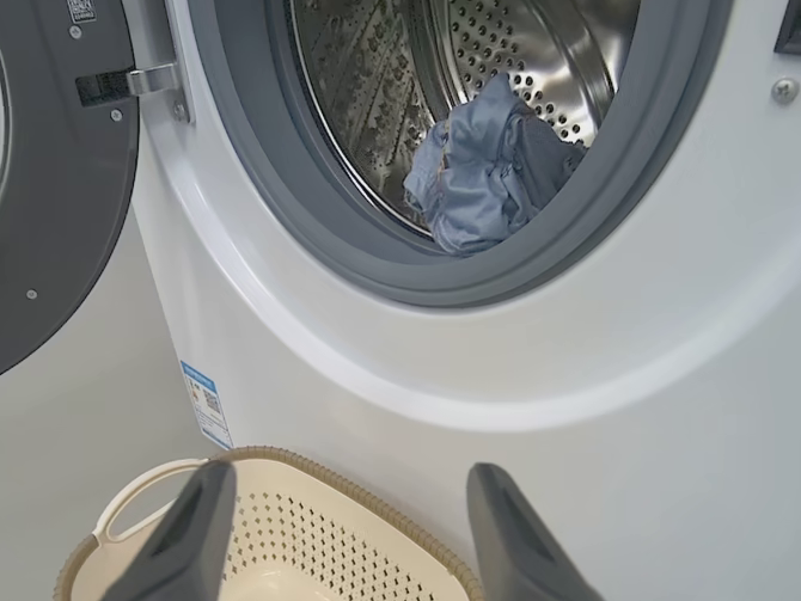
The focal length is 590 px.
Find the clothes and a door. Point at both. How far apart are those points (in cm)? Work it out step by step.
Clothes: at (485, 164), depth ≈ 36.0 cm
Door: at (49, 252), depth ≈ 43.8 cm
Gap across the image ≈ 30.9 cm
Depth gap = 43.8 - 36.0 = 7.8 cm
Total distance = sqrt(gap across the image^2 + depth gap^2) = sqrt(30.9^2 + 7.8^2) = 31.9 cm
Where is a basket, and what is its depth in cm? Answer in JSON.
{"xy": [336, 551], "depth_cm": 50.4}
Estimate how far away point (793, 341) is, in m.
0.215
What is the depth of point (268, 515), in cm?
53.8
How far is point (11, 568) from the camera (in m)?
0.597
